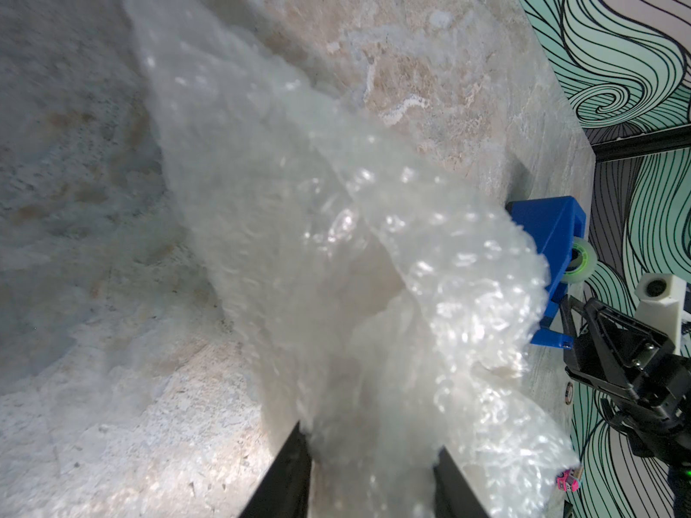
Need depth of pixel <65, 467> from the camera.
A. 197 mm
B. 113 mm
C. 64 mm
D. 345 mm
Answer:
B
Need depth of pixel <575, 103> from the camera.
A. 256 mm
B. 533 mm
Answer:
B
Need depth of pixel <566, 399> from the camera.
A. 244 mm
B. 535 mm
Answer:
B
